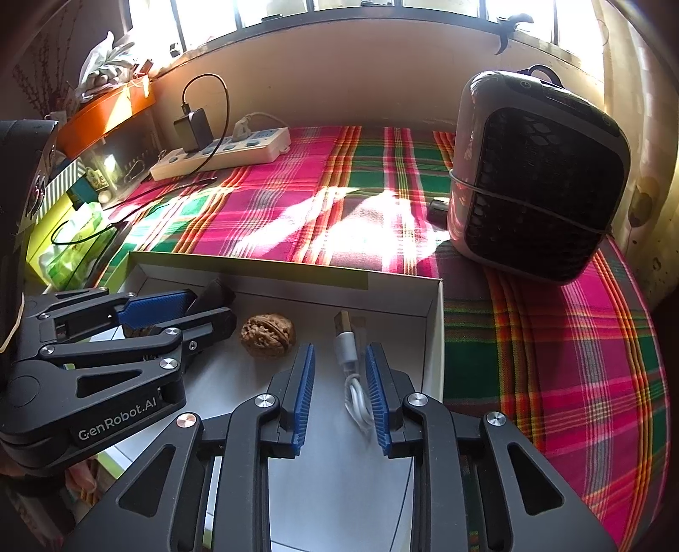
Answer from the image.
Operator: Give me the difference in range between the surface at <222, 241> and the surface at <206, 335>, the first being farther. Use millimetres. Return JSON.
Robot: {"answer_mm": 95}
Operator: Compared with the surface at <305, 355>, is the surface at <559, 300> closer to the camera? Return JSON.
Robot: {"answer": false}
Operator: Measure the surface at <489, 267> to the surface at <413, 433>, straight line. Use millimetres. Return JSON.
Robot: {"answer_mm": 145}
